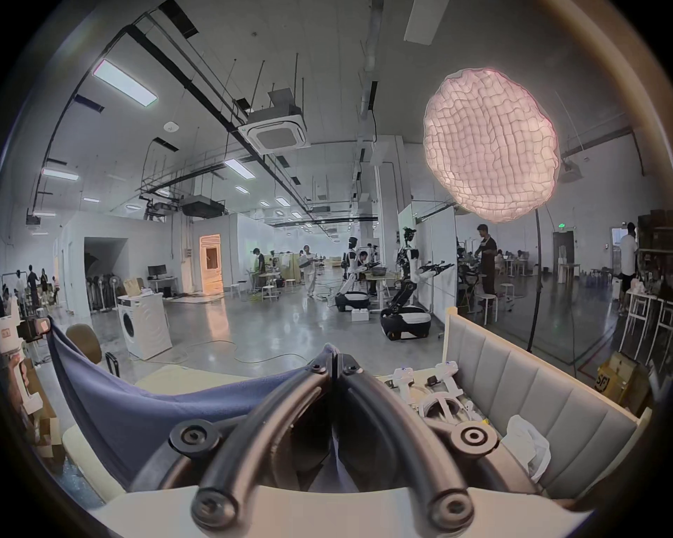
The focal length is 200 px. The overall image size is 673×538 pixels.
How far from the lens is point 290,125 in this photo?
2487mm

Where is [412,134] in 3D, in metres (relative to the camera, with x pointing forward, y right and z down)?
(5.186, 2.430, -4.367)

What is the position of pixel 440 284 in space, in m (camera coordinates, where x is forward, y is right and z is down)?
(2.909, 1.650, 0.244)

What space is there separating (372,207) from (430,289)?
15.664ft

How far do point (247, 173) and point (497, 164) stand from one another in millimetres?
4928

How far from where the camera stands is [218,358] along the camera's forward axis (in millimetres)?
2090

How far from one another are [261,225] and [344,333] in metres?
5.878

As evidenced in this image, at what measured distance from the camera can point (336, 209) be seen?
798.6 centimetres

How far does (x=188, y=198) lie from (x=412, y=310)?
7211mm

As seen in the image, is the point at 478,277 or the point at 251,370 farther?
the point at 478,277

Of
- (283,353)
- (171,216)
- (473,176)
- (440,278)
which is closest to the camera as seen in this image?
(473,176)

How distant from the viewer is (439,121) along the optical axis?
809 millimetres

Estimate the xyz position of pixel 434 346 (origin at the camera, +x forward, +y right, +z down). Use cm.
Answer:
(218.7, 122.9, 97.5)

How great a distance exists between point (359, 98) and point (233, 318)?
6002 millimetres

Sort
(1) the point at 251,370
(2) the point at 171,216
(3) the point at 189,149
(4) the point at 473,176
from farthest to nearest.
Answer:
(2) the point at 171,216
(3) the point at 189,149
(1) the point at 251,370
(4) the point at 473,176

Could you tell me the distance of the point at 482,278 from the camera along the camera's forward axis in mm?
3318

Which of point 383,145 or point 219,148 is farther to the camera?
point 219,148

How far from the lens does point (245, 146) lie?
3.307 metres

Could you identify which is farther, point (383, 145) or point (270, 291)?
point (270, 291)

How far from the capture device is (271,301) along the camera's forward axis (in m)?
5.353

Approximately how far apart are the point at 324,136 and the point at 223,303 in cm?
596.6

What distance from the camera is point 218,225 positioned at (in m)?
6.393

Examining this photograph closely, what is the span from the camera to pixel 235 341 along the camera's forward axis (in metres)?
2.654
